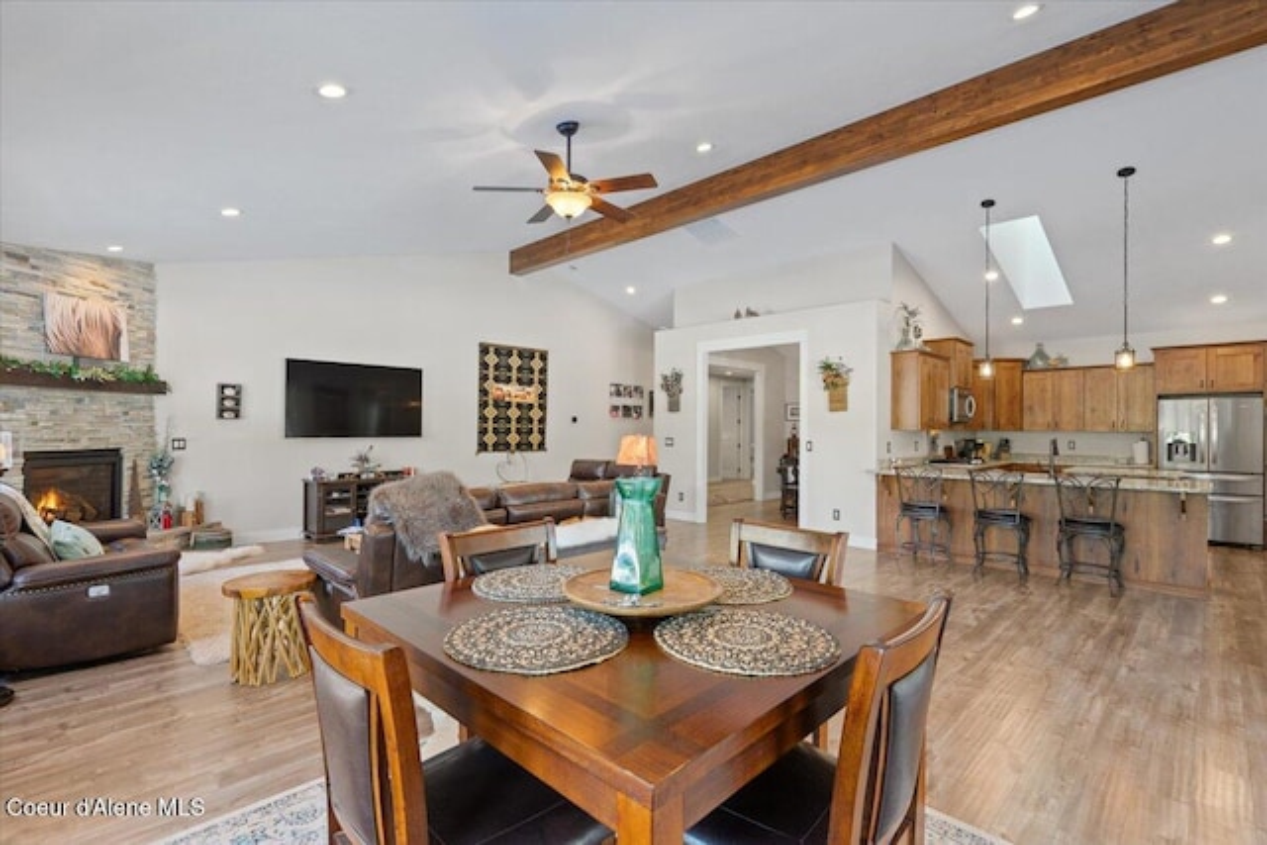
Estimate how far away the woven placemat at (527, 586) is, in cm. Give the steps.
Edge pixels: (471, 589), (582, 569)
True size ≈ 34.6 cm
Apparent size = √((582 - 471)² + (589 - 569)²) = 113 px
Focal length ≈ 610 px
Distance = focal length · true size / apparent size = 610 · 34.6 / 113 = 186.8 cm
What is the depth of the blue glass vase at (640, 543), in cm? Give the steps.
Edge pixels: (637, 475), (636, 597)
True size ≈ 32.1 cm
Apparent size = √((637 - 636)² + (597 - 475)²) = 122 px
Distance = focal length · true size / apparent size = 610 · 32.1 / 122 = 160.5 cm
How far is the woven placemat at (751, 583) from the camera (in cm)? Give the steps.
Edge pixels: (699, 569), (792, 590)
True size ≈ 28.9 cm
Apparent size = √((792 - 699)² + (590 - 569)²) = 95 px
Distance = focal length · true size / apparent size = 610 · 28.9 / 95 = 185.6 cm
